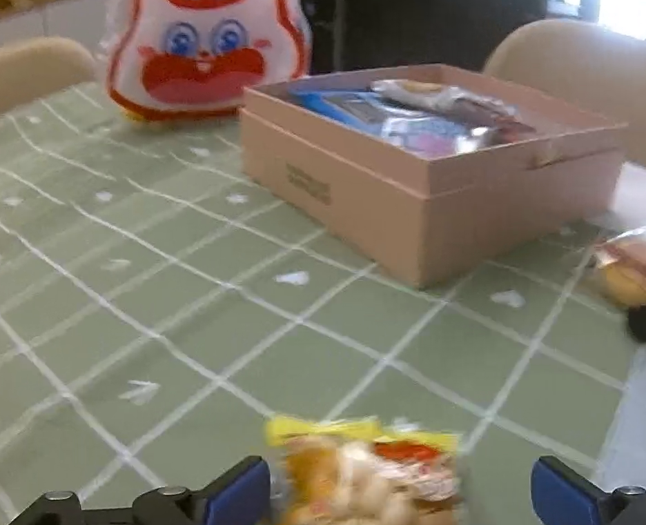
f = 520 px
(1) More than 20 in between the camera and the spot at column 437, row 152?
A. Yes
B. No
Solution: B.
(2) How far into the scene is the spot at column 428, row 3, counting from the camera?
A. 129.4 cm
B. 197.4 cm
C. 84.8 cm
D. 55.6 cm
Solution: B.
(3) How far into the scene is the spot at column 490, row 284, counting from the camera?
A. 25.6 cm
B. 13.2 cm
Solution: A.
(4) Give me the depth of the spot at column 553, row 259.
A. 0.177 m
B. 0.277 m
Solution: B.
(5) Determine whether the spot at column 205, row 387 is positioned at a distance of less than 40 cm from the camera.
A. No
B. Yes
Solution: B.
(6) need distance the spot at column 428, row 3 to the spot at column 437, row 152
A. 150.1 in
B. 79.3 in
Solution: B.
